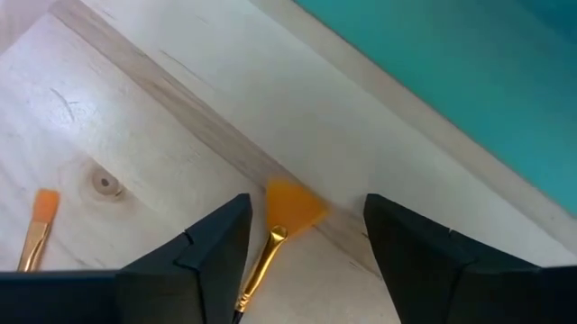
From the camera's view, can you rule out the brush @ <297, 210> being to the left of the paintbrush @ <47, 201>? Yes.
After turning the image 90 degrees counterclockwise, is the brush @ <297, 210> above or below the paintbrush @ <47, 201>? Above.
